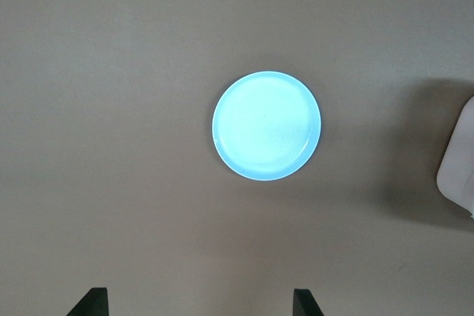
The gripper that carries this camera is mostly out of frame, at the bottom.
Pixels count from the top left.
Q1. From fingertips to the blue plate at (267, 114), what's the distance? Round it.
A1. 0.43 m.

